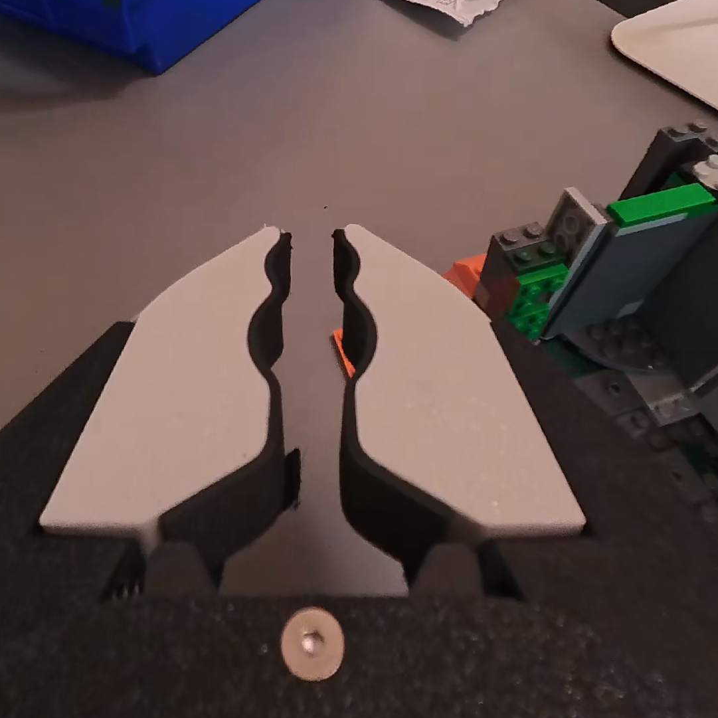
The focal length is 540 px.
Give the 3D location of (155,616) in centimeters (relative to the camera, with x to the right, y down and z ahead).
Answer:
(-2.0, 2.4, 5.5)

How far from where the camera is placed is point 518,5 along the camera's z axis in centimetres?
34.8

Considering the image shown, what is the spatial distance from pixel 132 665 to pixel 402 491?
3.4cm

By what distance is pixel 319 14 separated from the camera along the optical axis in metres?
0.335

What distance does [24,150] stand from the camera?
0.848ft

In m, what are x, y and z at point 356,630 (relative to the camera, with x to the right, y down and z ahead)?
(-0.001, 0.025, 0.056)

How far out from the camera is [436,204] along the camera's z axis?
255 millimetres

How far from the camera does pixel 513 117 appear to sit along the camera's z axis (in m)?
0.290

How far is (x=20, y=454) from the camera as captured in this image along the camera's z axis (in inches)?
2.79

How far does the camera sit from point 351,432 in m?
0.078

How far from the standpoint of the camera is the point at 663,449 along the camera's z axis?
201 millimetres

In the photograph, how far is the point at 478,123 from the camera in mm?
286

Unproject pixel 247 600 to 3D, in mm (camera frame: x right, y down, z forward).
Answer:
(-11, 23, 57)
